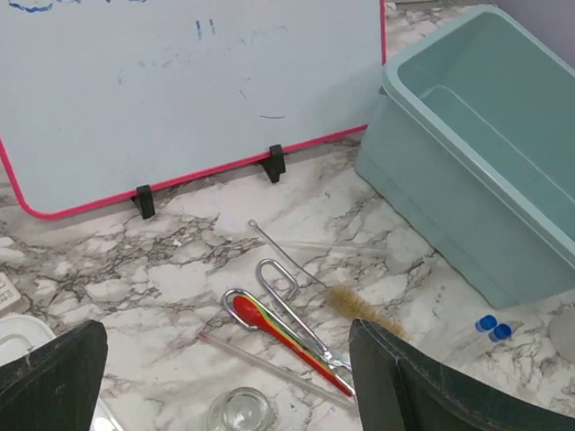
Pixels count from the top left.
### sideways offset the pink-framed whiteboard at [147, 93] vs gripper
My estimate is 3.5 inches to the left.

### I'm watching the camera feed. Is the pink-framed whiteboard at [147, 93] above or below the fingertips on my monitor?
In the picture, the pink-framed whiteboard at [147, 93] is above the fingertips.

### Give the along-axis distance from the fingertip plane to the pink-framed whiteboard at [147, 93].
Still 13.0 inches.

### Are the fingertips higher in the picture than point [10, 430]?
Yes.

